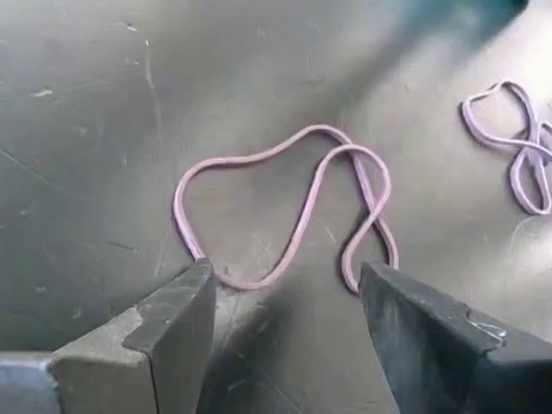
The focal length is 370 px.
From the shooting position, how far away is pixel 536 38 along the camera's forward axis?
0.261 meters

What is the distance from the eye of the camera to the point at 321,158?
0.141 m

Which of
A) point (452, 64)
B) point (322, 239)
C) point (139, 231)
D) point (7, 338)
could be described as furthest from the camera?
point (452, 64)

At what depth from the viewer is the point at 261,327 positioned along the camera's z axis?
4.35 inches

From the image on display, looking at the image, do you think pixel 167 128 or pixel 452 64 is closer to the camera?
pixel 167 128

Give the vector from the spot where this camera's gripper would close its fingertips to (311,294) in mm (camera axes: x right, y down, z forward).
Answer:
(7, 8, 12)

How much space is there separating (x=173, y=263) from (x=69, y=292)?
0.089 feet

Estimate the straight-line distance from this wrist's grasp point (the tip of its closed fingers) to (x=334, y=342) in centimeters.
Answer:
2.9

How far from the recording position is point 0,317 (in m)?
0.082

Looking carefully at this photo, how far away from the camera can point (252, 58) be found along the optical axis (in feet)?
0.462

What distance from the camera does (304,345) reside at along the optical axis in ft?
0.376

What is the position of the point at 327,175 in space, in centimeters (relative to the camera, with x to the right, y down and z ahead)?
(1.9, -1.2, 14.0)

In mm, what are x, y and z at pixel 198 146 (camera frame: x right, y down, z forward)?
(-25, -19, 119)

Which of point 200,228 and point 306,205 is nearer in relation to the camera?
point 200,228

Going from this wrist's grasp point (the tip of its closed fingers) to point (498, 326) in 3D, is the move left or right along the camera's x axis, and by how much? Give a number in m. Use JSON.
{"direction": "right", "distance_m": 0.036}

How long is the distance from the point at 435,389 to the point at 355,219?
75 mm

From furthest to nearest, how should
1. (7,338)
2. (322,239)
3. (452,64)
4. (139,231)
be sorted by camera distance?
1. (452,64)
2. (322,239)
3. (139,231)
4. (7,338)

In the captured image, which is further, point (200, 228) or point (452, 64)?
point (452, 64)

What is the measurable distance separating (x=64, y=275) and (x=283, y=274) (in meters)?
0.063

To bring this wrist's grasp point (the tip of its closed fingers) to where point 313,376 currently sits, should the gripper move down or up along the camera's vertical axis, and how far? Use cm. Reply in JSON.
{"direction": "down", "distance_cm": 3.1}

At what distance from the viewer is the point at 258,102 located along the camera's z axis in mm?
136

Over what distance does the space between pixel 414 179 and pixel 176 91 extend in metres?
0.103

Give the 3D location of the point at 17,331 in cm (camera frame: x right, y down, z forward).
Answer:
(-6.0, 2.9, 8.3)

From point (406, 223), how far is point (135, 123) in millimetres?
107

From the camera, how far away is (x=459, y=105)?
194 mm

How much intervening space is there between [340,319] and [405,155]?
0.079 m

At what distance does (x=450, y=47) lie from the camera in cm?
20.8
